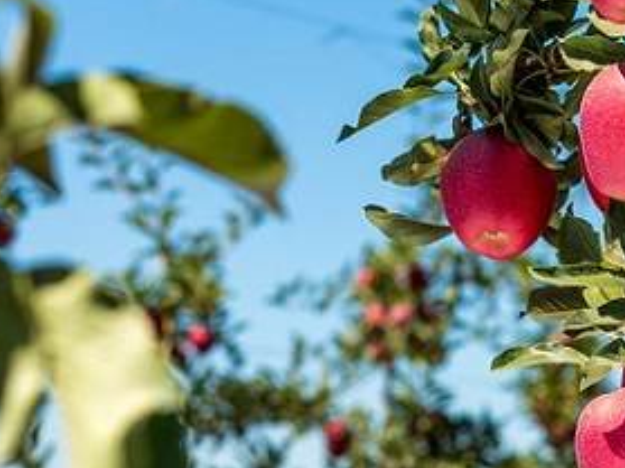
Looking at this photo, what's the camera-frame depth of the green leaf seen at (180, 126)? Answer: That's 74.9 centimetres.
